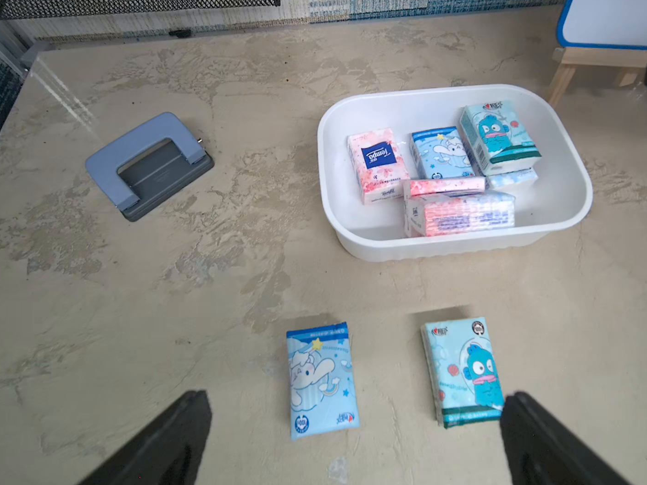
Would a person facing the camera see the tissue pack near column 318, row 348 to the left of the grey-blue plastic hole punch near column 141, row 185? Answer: Yes
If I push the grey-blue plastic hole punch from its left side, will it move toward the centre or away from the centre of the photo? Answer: Toward the centre
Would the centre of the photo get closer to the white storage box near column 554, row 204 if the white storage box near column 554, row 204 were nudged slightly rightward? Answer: No
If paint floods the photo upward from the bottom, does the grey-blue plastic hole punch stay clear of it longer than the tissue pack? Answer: Yes
